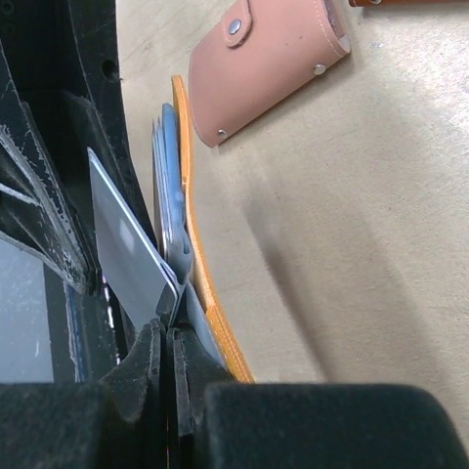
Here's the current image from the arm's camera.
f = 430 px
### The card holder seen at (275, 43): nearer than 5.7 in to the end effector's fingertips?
no

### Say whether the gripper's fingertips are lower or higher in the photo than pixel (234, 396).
higher

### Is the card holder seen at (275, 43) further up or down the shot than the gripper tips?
up

